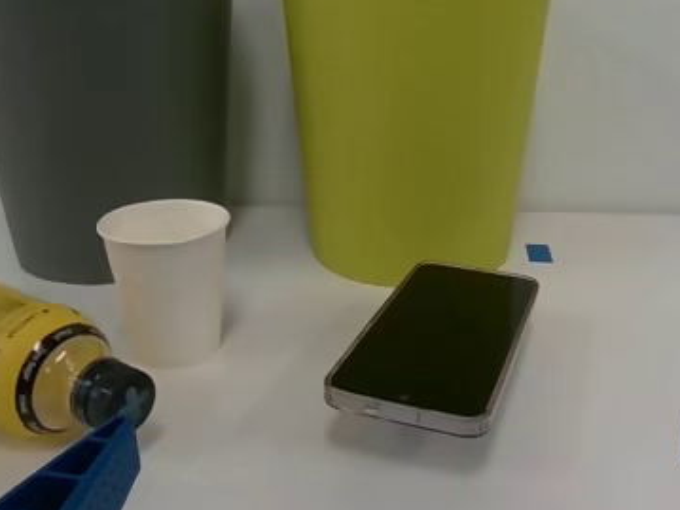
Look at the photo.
Question: Direction check: does moving the black smartphone to the small white paper cup mean going left or right in the image?
Answer: Left

Question: Is the width of the small white paper cup shorter than 1 inch? Yes or no?
Answer: No

Question: Left or right: which way does the yellow-labelled plastic bottle travel to reach the light green bin @ x=413, y=109 in this shot?
Answer: Right

Question: To bring the yellow-labelled plastic bottle over to the small white paper cup, does the robot need to move it down or up in the image?
Answer: Up

Question: Which vertical direction in the frame gets the light green bin @ x=413, y=109 over to the black smartphone?
Answer: Down

